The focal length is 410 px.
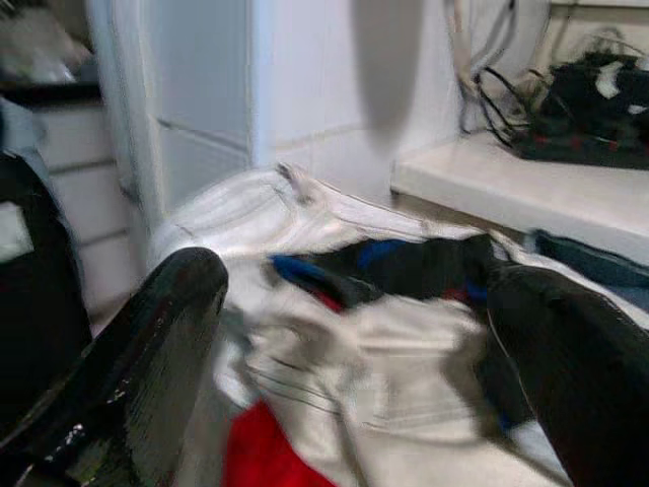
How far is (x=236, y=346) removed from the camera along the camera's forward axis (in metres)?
0.276

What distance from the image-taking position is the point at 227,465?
0.771 feet

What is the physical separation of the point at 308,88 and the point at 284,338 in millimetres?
197

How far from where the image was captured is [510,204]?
1.447 feet

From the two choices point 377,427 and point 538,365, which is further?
point 377,427

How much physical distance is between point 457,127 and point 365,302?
1.463 feet

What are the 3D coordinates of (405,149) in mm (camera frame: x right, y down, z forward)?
(101, -106, 493)

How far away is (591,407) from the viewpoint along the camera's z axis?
67 mm

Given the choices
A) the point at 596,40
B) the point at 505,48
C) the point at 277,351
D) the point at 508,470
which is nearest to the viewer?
the point at 508,470

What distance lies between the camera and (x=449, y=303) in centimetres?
26.1

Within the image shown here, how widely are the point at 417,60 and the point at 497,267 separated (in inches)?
10.30

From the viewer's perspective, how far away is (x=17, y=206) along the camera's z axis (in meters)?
0.372

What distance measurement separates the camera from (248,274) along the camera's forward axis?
238 mm

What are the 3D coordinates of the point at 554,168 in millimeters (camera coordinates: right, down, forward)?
(303, -89, 528)

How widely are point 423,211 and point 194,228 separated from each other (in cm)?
32.0

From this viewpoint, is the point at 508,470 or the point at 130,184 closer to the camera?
the point at 508,470

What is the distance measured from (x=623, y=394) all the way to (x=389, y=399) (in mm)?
175

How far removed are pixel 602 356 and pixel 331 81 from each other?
31.7 centimetres

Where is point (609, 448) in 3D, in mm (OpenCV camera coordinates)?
(45, 33, 63)

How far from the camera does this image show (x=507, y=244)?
0.365 meters

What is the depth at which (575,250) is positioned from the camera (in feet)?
1.230

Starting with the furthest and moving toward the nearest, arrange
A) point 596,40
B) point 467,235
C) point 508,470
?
point 596,40 > point 467,235 > point 508,470

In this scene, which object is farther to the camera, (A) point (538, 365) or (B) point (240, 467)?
(B) point (240, 467)
